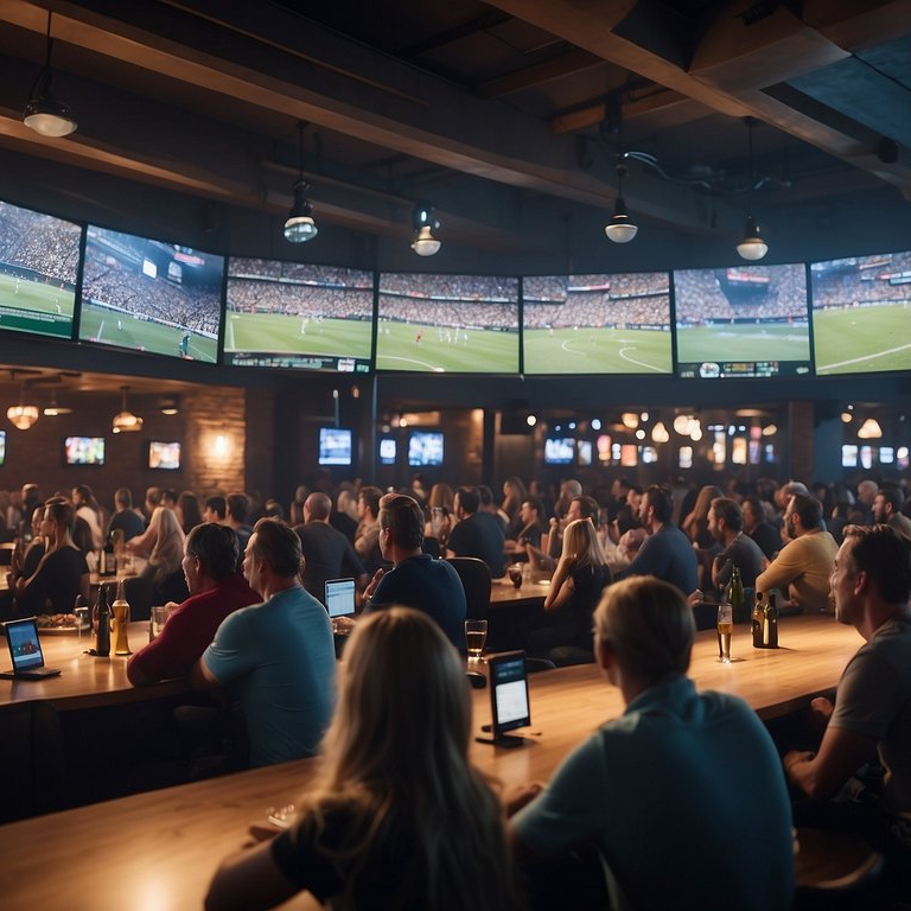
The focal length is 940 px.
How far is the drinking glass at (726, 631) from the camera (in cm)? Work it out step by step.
Edges: (725, 600), (725, 663)
Physical size ≈ 28.8 cm
Size in the image = 663 - 600 = 63 px
Distance from the camera = focal length × physical size / size in the image = 940 × 28.8 / 63 = 429.7 cm
